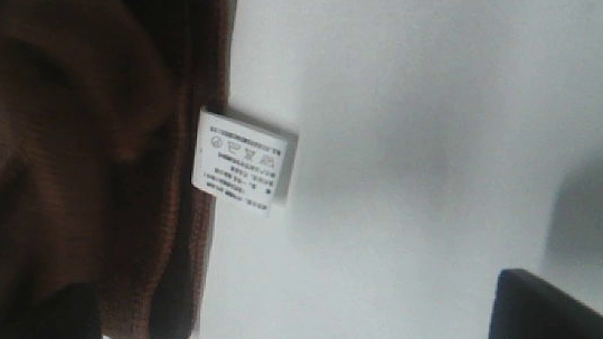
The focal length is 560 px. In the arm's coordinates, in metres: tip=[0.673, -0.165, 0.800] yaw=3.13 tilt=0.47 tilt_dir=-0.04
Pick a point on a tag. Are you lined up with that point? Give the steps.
Tag: pixel (245, 158)
Going straight down, the gripper lands at: (367, 224)
Gap right in the image ≈ -0.036 m
Gap up in the image ≈ 0.017 m
Image right, in the arm's axes = (cos(yaw), sin(yaw)) = (cos(3.13), sin(3.13)) = (-1.000, 0.012)
Image up, in the arm's axes = (-sin(yaw), cos(yaw)) = (-0.012, -1.000)
Move = gap right · image right + gap up · image up = -0.036 · (-1.000, 0.012) + 0.017 · (-0.012, -1.000) = (0.036, -0.017) m
Target = tip + move = (0.673, -0.165) + (0.036, -0.017) = (0.709, -0.182) m
Distance to move = √(0.036² + (-0.017)²) = 0.040 m
Lined up (within 0.02 m)? 0.040 ≥ 0.02, so no
